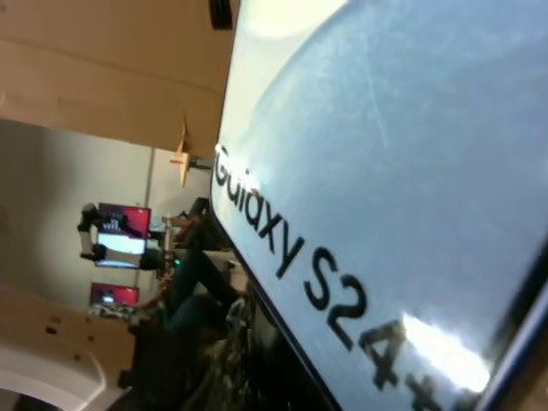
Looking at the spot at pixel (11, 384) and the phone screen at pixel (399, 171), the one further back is the spot at pixel (11, 384).
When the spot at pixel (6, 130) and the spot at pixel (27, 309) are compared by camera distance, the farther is the spot at pixel (6, 130).
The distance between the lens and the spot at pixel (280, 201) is 6 centimetres.
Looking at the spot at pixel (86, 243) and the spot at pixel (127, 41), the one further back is the spot at pixel (86, 243).
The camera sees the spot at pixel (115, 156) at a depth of 351 centimetres.
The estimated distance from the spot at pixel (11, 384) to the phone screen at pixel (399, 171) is 34 centimetres.
